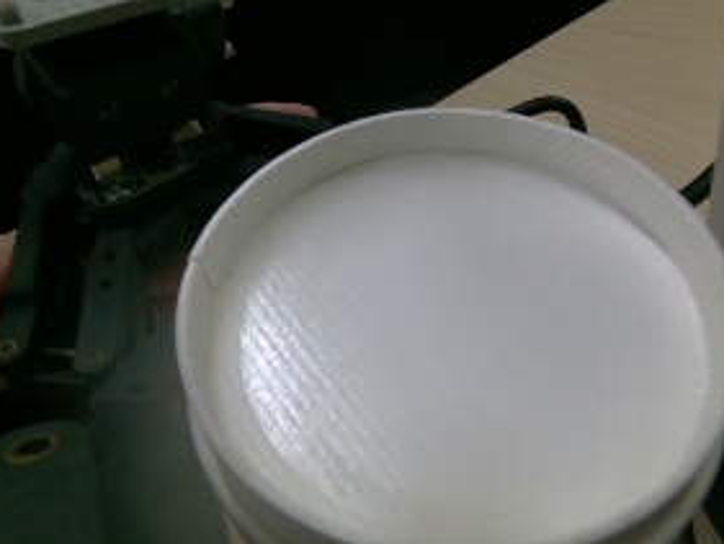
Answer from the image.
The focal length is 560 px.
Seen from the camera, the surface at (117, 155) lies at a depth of 6.6 inches.
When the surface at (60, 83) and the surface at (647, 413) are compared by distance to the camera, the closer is the surface at (647, 413).
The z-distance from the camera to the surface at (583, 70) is 19.1 inches.
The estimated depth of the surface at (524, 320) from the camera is 3.0 inches.
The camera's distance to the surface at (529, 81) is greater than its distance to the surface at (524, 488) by 17.6 inches.
